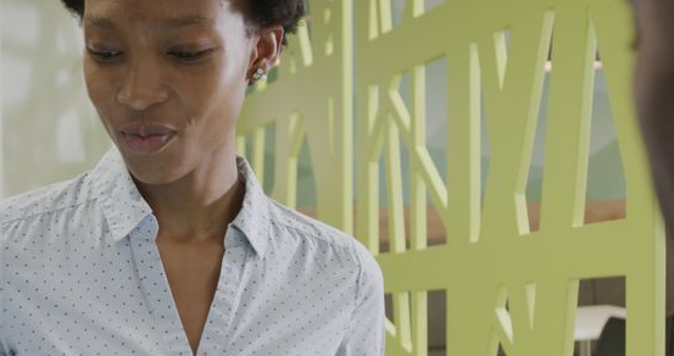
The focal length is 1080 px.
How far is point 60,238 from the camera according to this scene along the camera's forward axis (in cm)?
119

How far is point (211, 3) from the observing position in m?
1.21

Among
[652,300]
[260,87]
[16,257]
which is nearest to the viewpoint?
[16,257]

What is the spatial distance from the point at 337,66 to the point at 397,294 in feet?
1.73

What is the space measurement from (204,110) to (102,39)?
0.45 ft

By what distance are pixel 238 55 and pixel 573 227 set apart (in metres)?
0.55

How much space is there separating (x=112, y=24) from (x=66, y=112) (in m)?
3.04

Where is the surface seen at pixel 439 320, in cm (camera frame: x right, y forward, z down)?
(53, 571, 75)

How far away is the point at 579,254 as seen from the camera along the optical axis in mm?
1503

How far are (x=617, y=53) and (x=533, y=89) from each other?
226 millimetres

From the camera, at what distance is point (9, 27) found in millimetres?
4071

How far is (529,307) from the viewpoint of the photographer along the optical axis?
163cm

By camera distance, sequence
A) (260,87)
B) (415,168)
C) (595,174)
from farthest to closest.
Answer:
(595,174) > (260,87) > (415,168)

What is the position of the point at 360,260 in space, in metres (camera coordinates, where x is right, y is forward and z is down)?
(0.03, 1.30, 0.10)

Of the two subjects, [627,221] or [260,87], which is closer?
[627,221]

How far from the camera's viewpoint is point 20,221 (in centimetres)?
118

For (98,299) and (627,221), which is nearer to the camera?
(98,299)

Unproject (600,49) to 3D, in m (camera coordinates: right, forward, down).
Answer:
(0.35, 1.46, -0.17)

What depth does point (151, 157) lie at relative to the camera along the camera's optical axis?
119cm

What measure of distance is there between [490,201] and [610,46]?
364 millimetres

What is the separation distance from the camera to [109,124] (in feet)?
3.92

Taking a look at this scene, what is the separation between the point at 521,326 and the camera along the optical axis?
164 cm

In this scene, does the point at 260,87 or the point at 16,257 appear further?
the point at 260,87
